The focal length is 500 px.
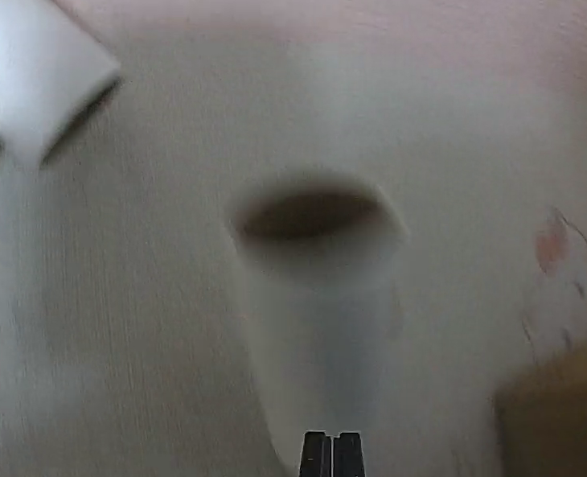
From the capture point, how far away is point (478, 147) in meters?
0.291

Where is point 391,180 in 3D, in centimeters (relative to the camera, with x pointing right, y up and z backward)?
(4.8, 2.9, -24.2)

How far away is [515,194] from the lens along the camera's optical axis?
30.2 cm

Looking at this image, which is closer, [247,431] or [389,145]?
[247,431]

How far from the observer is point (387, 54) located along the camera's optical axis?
0.871ft

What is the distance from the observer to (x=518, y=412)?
9.09 inches

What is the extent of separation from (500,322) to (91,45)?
245 mm

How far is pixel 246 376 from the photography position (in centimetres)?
17.7

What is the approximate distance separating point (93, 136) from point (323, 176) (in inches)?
3.95

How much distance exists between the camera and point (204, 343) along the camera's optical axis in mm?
172

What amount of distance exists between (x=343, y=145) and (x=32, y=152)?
0.143 metres

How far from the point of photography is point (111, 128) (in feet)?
0.570

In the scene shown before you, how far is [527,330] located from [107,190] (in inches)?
9.69

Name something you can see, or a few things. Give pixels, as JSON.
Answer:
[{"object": "white paper tube", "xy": [327, 308]}]

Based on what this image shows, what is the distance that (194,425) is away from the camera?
0.527 feet

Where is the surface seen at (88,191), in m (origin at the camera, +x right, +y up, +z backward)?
(-0.072, 0.019, -0.164)

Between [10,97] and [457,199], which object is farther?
[457,199]

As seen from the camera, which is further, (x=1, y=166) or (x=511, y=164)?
(x=511, y=164)
